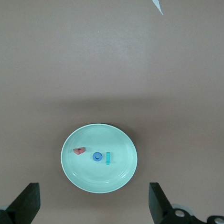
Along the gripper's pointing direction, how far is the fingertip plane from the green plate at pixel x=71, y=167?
Something like 32.6 centimetres.

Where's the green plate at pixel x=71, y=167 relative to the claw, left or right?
From what I can see, left.

